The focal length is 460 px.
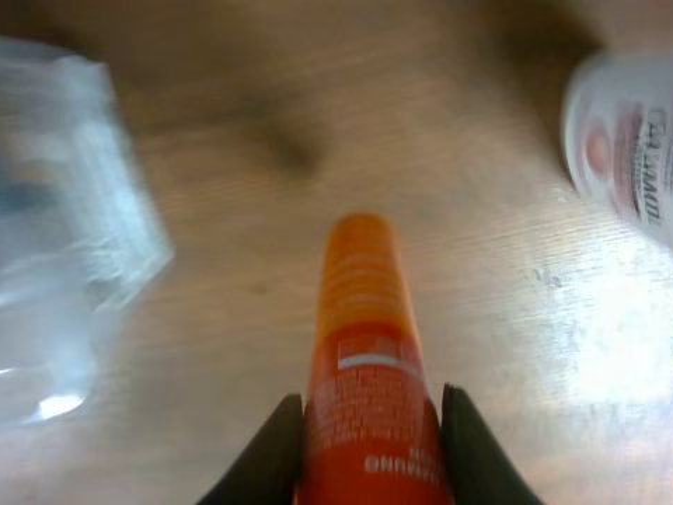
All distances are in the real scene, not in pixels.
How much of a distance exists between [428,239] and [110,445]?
24.2cm

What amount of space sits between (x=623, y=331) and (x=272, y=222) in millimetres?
192

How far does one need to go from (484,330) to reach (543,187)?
8.1 centimetres

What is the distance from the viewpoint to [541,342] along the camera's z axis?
0.790 ft

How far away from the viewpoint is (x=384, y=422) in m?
0.08

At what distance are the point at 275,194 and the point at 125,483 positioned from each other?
23.1 cm

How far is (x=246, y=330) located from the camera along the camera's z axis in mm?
253

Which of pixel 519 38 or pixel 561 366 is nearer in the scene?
pixel 519 38

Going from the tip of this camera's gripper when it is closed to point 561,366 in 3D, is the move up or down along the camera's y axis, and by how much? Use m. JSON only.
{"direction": "down", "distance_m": 0.028}

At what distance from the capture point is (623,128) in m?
0.14

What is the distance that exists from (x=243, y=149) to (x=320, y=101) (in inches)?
1.68

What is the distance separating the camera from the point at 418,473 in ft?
0.23

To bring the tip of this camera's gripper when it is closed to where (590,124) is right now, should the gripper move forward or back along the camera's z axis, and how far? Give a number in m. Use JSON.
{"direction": "forward", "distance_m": 0.072}

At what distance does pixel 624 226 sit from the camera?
21.3 cm

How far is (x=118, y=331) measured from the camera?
260 mm

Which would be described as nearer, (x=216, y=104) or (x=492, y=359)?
(x=216, y=104)

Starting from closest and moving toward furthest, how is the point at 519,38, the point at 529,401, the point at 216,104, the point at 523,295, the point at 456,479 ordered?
the point at 456,479 < the point at 519,38 < the point at 216,104 < the point at 523,295 < the point at 529,401

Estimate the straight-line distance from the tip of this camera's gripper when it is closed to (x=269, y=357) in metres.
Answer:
0.17

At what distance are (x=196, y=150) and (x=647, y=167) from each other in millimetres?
182

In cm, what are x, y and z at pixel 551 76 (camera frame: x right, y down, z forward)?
(9.3, -7.6, 19.2)

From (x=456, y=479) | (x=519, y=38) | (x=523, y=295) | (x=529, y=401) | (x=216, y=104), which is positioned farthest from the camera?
(x=529, y=401)

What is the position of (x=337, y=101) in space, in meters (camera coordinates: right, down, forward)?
(0.001, -0.067, 0.203)

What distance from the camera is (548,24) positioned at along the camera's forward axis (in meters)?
0.18

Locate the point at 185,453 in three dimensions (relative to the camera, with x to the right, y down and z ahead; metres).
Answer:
(-0.096, 0.128, 0.293)

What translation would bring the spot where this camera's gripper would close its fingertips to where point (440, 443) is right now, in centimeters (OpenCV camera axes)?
(1.6, 0.0, -1.4)

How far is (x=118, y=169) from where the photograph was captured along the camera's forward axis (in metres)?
0.21

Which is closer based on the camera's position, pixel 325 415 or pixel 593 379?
pixel 325 415
